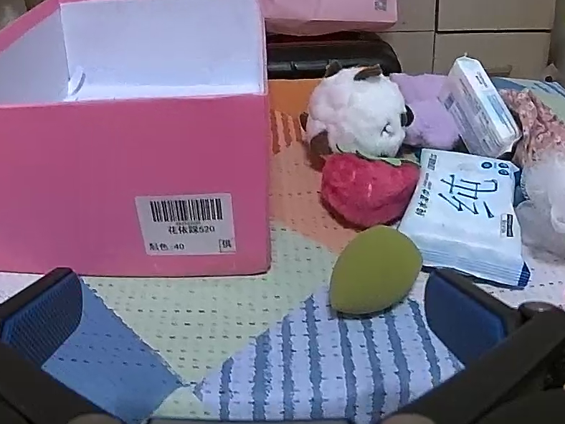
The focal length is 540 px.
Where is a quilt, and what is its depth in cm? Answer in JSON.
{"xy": [170, 351], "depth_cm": 24.8}
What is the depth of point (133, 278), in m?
0.299
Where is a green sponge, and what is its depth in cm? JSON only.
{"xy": [374, 268], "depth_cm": 25.8}
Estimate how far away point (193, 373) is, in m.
0.234
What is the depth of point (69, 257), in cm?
29.3
